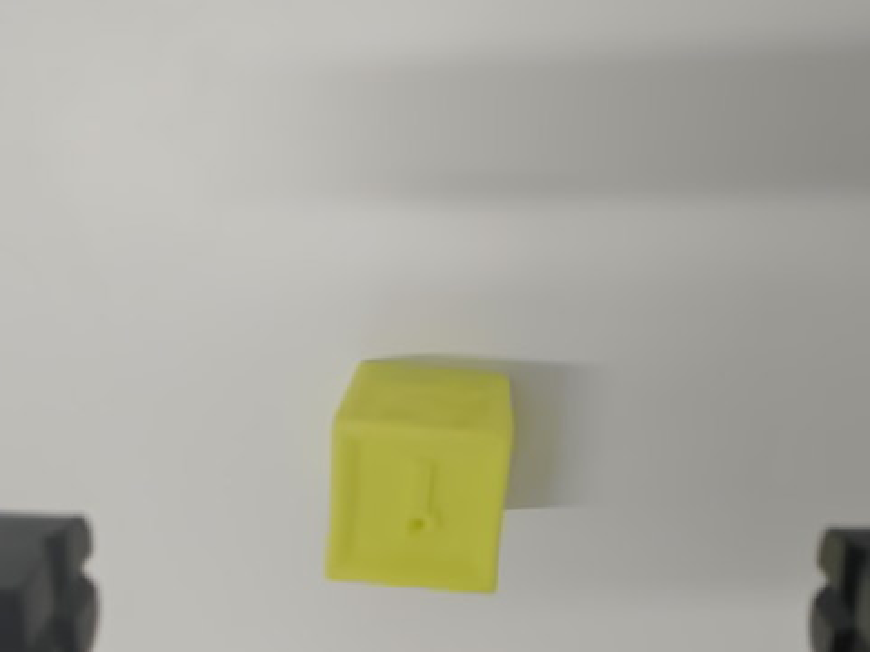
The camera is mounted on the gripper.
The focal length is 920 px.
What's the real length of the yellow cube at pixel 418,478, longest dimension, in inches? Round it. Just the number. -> 3
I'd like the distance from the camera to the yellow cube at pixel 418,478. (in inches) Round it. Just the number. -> 11
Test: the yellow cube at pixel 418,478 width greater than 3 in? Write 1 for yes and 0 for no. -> 0
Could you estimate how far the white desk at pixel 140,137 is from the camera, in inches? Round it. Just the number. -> 12
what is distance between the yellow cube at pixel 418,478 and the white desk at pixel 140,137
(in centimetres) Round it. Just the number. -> 14
